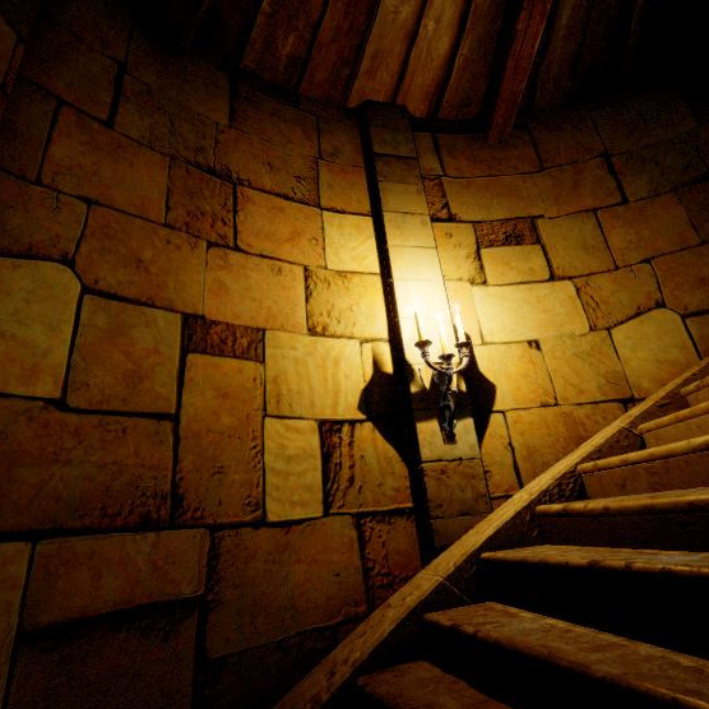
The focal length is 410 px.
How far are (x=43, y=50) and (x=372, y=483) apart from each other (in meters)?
3.52

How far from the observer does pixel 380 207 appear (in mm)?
3743

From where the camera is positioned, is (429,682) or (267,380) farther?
(267,380)

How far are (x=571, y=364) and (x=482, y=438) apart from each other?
42.5 inches

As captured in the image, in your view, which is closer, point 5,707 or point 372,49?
point 5,707

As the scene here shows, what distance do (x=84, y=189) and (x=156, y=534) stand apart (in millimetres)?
2048

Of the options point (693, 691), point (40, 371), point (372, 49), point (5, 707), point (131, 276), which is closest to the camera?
point (693, 691)

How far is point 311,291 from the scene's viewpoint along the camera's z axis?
326 centimetres

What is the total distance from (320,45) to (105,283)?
3033 mm

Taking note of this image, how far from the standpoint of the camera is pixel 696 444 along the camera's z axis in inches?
73.9

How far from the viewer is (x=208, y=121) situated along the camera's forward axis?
3340 millimetres

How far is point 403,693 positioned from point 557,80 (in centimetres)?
540

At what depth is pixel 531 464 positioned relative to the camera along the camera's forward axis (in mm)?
3172

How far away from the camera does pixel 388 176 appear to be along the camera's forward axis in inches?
153

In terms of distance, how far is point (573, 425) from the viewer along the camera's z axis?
10.9 ft

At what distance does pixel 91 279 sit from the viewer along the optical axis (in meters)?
2.31

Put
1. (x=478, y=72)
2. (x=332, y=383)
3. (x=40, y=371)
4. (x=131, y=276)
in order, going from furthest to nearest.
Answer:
(x=478, y=72) > (x=332, y=383) > (x=131, y=276) > (x=40, y=371)

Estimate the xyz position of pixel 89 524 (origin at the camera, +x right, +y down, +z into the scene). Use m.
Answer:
(-1.25, 0.80, 1.94)

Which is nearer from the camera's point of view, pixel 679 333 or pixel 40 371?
pixel 40 371

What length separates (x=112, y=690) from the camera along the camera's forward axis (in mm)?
1802

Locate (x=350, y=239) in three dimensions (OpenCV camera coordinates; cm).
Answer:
(-4, -103, 364)

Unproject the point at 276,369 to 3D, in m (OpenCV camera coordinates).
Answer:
(-0.55, 0.10, 2.86)

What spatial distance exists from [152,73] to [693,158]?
4879 millimetres
